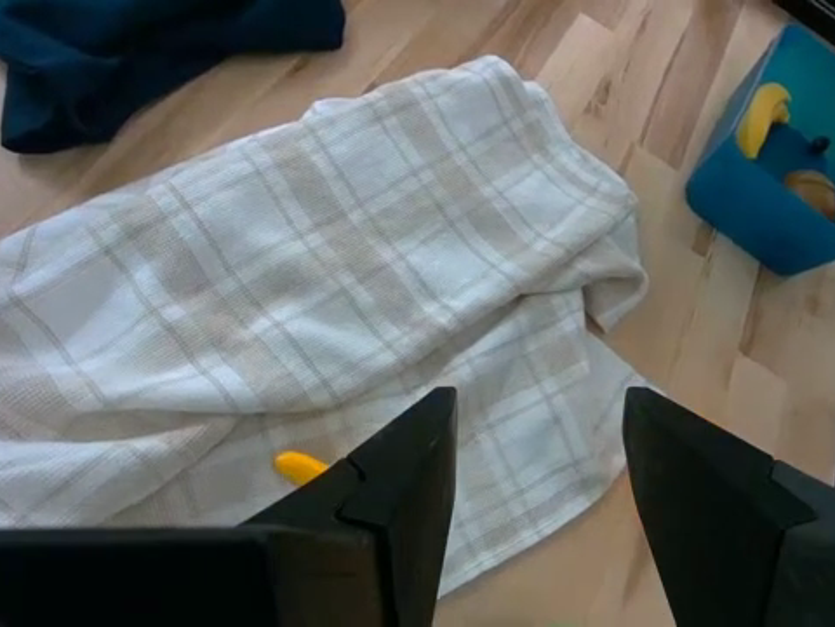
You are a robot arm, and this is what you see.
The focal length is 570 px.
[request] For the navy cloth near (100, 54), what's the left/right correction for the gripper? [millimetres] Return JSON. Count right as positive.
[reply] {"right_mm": -215}
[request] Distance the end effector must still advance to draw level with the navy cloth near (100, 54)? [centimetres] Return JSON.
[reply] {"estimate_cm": 21.7}
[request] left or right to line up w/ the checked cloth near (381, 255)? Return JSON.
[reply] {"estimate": "left"}
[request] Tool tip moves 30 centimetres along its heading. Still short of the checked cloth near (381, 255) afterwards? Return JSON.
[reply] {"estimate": false}
